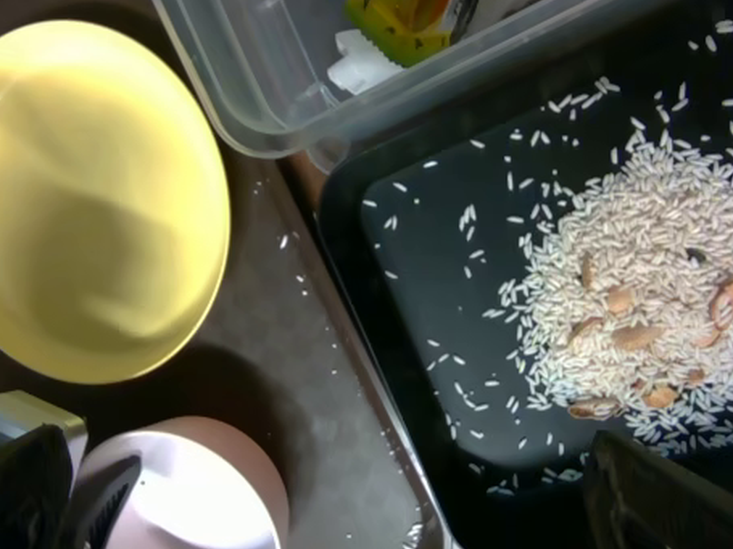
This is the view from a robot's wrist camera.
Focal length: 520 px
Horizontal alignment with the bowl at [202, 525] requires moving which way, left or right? Left
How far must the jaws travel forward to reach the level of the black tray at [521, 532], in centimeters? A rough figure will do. About 10 cm
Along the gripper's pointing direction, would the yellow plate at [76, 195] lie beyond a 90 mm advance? Yes
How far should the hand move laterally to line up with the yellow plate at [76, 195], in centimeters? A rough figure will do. Left by 14 cm
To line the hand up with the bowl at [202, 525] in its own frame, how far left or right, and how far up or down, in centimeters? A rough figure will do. Left by 7 cm / down by 18 cm
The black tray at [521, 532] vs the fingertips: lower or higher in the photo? Lower
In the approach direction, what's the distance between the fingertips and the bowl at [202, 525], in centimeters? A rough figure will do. About 14 cm
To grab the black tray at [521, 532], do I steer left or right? Right
